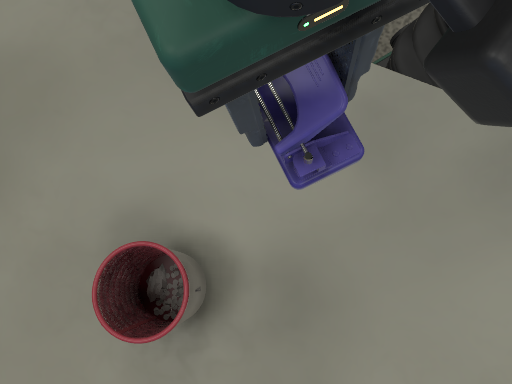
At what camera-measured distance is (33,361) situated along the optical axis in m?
0.477

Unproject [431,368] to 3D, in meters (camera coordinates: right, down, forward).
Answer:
(0.177, 0.178, 0.432)

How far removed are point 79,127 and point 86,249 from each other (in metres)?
0.149

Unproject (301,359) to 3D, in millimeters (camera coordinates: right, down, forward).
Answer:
(47, 175, 447)

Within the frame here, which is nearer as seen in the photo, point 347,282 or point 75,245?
point 347,282

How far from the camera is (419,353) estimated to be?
0.436 metres

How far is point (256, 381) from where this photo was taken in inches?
17.65

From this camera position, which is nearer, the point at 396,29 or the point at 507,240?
the point at 507,240

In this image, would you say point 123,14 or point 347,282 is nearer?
point 347,282

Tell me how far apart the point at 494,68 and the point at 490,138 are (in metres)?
0.439

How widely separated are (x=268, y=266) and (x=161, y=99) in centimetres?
23.6

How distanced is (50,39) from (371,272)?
0.486 metres

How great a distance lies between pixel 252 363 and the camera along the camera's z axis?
0.452 meters

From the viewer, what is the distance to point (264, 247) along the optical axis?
18.58 inches

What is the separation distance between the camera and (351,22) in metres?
0.161

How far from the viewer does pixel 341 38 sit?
17.0 cm

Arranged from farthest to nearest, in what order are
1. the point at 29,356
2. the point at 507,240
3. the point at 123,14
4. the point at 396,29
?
1. the point at 396,29
2. the point at 123,14
3. the point at 29,356
4. the point at 507,240

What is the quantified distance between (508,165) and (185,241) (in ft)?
1.182

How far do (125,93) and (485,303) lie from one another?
46.6 centimetres

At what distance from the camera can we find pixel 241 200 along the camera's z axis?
0.484 metres

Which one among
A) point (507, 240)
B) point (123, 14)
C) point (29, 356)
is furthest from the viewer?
point (123, 14)

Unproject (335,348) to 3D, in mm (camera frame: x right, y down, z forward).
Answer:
(83, 163, 445)

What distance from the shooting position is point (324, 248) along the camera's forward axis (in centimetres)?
46.5
